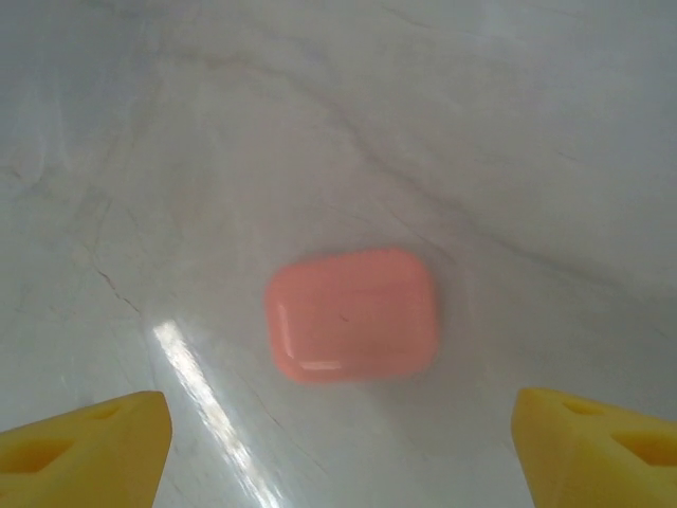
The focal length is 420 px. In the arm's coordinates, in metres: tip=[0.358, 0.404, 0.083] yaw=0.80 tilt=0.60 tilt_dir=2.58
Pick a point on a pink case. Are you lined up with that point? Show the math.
Pink case: at (351, 313)
Where the gripper would land if lowered straight down: (360, 378)
Gap right in the picture ~ -0.003 m
Gap up in the picture ~ 0.021 m
Picture right, in the arm's axes = (cos(yaw), sin(yaw)) = (cos(0.80), sin(0.80)) = (0.697, 0.717)
Picture up, in the arm's axes = (-sin(yaw), cos(yaw)) = (-0.717, 0.697)
Move = gap right * picture right + gap up * picture up = -0.003 * (0.697, 0.717) + 0.021 * (-0.717, 0.697) = (-0.017, 0.012) m
Goal = tip + move = (0.358, 0.404) + (-0.017, 0.012) = (0.341, 0.416) m
Distance to move = sqrt((-0.017)**2 + 0.012**2) = 0.021 m
Lined up (within 0.02 m)? 0.021 >= 0.02, so no
